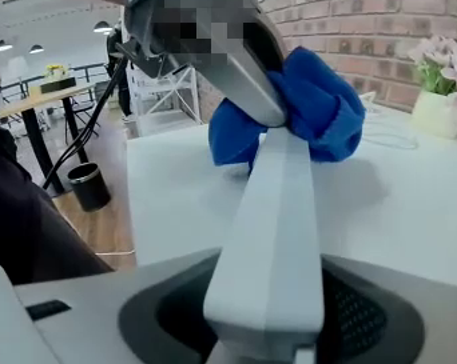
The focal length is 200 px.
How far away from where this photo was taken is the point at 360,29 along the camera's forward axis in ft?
1.270

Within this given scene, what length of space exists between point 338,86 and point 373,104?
18.13 inches

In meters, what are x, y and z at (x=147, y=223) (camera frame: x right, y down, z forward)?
(-0.062, 0.032, 0.157)

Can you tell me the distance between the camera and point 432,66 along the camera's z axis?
0.216m

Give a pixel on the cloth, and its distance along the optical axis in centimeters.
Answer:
(303, 115), 12.7 centimeters

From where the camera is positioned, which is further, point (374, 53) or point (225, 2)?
point (374, 53)

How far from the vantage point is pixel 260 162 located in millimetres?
116

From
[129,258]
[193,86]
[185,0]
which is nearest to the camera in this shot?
[185,0]

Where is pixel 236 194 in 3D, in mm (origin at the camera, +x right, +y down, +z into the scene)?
(7, 12, 178)

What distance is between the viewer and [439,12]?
18.9 cm

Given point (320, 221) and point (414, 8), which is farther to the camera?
point (414, 8)

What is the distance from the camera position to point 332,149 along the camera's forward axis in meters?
0.138

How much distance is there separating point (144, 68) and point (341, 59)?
1.959ft

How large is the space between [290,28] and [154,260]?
85.3 centimetres

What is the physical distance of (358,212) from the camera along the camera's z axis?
0.142m

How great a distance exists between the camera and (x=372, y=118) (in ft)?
1.097

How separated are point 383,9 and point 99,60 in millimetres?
5091

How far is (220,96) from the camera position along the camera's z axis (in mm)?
1395
